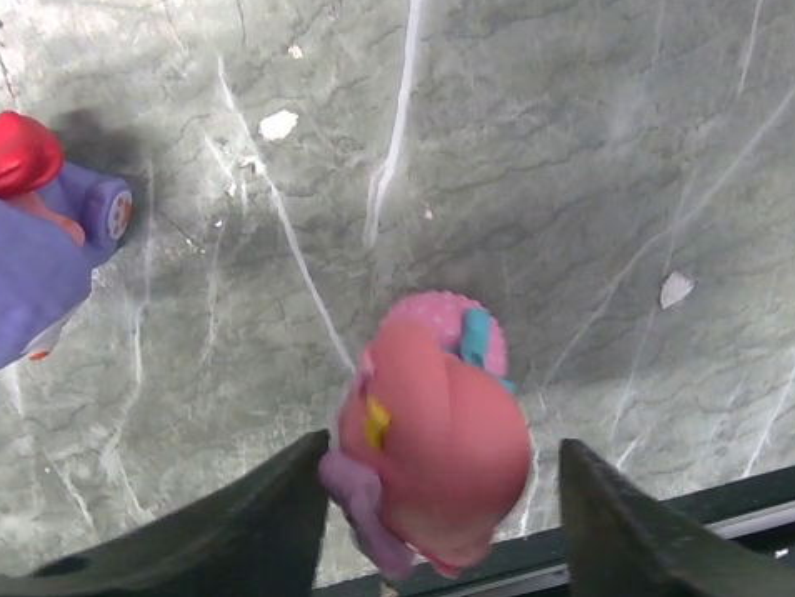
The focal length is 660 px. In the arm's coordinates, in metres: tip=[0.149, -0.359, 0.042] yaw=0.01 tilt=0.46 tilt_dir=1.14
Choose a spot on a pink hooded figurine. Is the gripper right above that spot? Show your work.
Pink hooded figurine: at (425, 471)
Where the gripper would land: (443, 448)
Offset right in the image ≈ -0.008 m
Offset up in the image ≈ 0.012 m, ignoring height (the point only appears below the landing spot because of the viewpoint)
Image right, in the arm's axes = (cos(yaw), sin(yaw)) = (cos(0.01), sin(0.01)) = (1.000, 0.010)
Image up, in the arm's axes = (-sin(yaw), cos(yaw)) = (-0.010, 1.000)
Move = offset right × image right + offset up × image up = -0.008 × (1.000, 0.010) + 0.012 × (-0.010, 1.000) = (-0.008, 0.012) m
Goal = tip + move = (0.149, -0.359) + (-0.008, 0.012) = (0.141, -0.347) m
Length of the move = √((-0.008)² + 0.012²) = 0.014 m
Lined up (within 0.02 m)? 0.014 < 0.02, so yes
